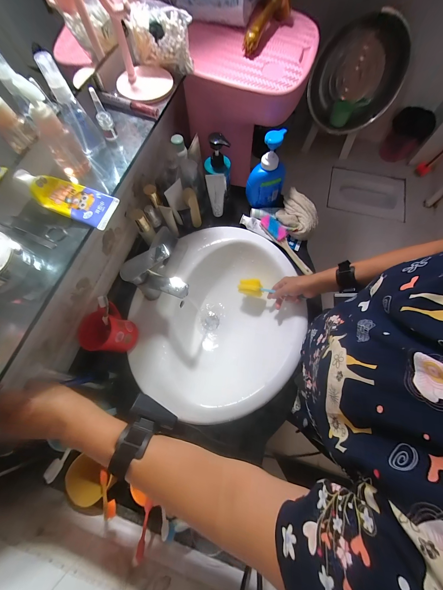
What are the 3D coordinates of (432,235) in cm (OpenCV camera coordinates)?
(166.1, -47.2, 171.3)

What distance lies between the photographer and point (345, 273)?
46.1 centimetres

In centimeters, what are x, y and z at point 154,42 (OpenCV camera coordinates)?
(-11.4, -43.1, 37.1)

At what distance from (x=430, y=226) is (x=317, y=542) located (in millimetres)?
2311

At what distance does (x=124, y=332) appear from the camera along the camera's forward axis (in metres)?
0.52

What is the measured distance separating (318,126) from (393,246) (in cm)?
112.7

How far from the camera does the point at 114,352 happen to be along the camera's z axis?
0.54 metres

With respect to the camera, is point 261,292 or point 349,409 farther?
point 261,292

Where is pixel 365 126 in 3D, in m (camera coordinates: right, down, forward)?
(1.078, -1.264, 1.631)

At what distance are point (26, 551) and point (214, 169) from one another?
2.598 ft

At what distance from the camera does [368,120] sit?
157.4 centimetres

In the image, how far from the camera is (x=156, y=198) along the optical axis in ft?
1.90

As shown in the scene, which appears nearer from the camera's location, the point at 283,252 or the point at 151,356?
the point at 151,356

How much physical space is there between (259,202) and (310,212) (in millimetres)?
154

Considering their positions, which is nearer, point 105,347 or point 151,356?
point 105,347

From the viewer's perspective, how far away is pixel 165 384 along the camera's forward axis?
20.72 inches

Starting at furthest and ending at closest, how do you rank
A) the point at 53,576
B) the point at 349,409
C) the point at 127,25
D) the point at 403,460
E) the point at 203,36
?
the point at 203,36 → the point at 127,25 → the point at 53,576 → the point at 349,409 → the point at 403,460

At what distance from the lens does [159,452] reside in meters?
0.27

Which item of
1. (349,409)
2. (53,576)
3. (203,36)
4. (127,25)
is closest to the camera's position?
(349,409)

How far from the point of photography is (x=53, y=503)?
39.1 cm

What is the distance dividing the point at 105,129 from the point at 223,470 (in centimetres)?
51.1

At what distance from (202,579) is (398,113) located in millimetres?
2659

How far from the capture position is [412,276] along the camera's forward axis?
242 mm
